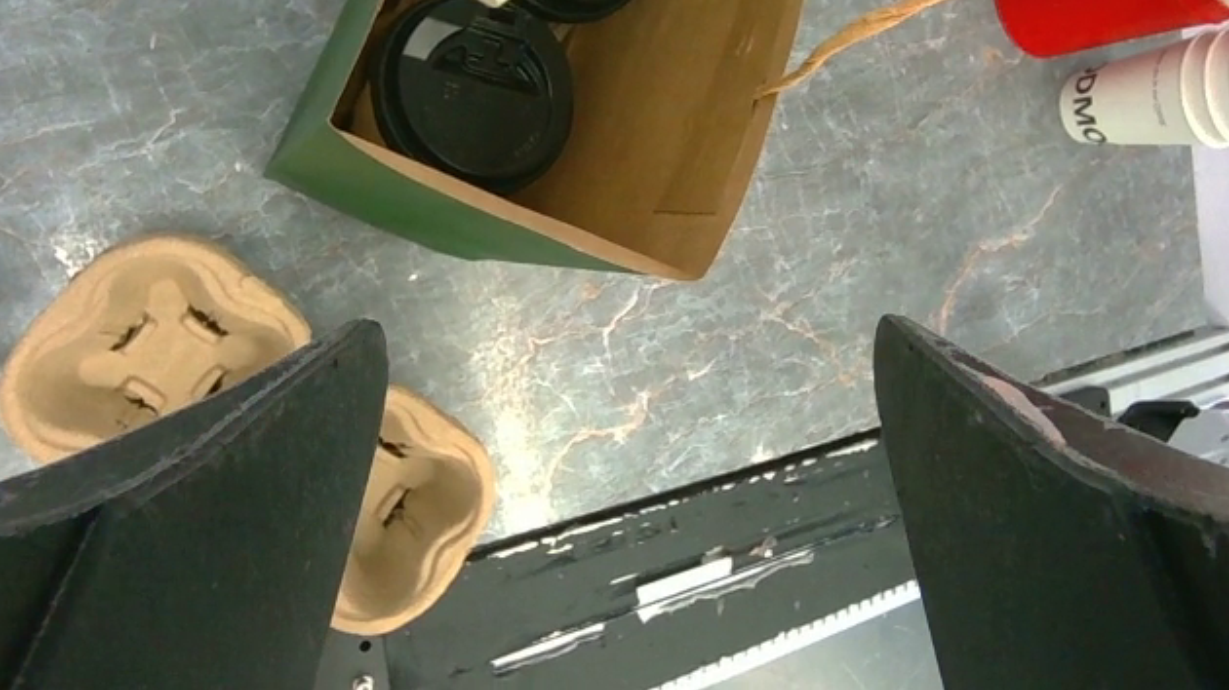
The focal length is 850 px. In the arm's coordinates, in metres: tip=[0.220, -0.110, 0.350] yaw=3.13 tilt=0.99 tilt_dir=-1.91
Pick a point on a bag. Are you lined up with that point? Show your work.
Bag: pixel (677, 61)
Going straight down, the gripper lands at: (357, 286)
Error right in the image ~ 0.091 m
Error up in the image ~ 0.089 m
Image right, in the arm's axes = (cos(yaw), sin(yaw)) = (cos(3.13), sin(3.13)) = (-1.000, 0.012)
Image up, in the arm's axes = (-sin(yaw), cos(yaw)) = (-0.012, -1.000)
Move = error right * image right + error up * image up = 0.091 * (-1.000, 0.012) + 0.089 * (-0.012, -1.000) = (-0.092, -0.088) m
New position = tip + move = (0.220, -0.110) + (-0.092, -0.088) = (0.128, -0.198) m
Length of the move = sqrt((-0.092)**2 + (-0.088)**2) = 0.127 m
Lined up (within 0.02 m)? 0.127 >= 0.02, so no
